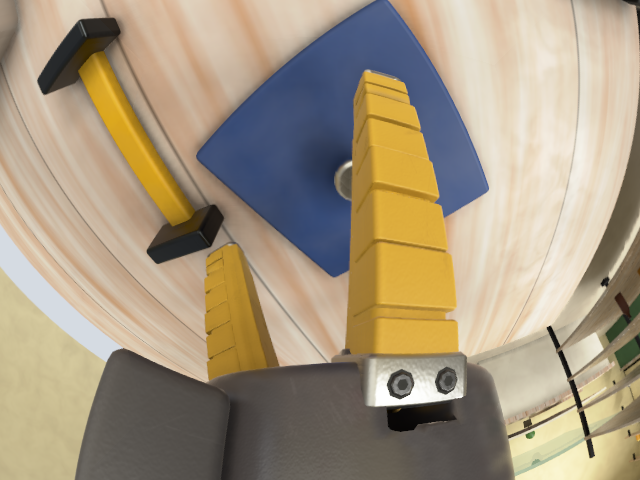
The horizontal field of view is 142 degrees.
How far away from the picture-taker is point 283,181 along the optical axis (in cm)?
14.5

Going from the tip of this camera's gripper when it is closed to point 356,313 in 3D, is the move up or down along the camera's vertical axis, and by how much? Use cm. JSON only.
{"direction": "down", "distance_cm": 2.6}

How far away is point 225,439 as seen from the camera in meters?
0.033

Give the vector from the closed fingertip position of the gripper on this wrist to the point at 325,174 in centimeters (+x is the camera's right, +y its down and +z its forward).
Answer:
(-0.6, -2.6, 0.2)

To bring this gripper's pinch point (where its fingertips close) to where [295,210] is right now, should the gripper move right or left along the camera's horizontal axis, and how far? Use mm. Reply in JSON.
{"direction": "left", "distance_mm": 24}

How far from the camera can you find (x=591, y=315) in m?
1.104

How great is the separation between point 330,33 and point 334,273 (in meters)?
0.159

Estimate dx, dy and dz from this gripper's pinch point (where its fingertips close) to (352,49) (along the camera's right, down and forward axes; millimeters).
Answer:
(6, -78, -43)

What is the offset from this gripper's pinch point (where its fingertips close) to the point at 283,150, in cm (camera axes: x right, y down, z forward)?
(-2.9, -3.7, -0.8)

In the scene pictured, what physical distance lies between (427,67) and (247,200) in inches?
5.00

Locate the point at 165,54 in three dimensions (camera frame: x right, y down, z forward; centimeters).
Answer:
(-8.5, -10.2, 9.8)

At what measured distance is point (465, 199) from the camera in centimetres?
15.0

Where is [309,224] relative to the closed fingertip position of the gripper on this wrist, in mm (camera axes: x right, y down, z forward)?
(-16, 1, 25)

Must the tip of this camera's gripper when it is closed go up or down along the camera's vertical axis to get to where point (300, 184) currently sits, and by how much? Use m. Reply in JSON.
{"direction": "up", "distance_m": 0.021}

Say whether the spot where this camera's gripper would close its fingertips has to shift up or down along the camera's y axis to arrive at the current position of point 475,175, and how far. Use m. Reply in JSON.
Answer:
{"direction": "up", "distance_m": 0.030}

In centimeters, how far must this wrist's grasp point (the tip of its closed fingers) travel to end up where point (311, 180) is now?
2.7

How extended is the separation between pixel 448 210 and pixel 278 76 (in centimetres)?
13.1

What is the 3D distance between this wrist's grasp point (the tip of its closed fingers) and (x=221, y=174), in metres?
0.073

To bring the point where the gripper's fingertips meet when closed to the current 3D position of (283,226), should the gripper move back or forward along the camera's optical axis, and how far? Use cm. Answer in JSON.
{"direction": "forward", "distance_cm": 2.6}

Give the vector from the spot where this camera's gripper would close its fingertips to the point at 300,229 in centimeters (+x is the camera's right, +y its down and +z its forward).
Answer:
(-2.2, 0.4, 2.8)
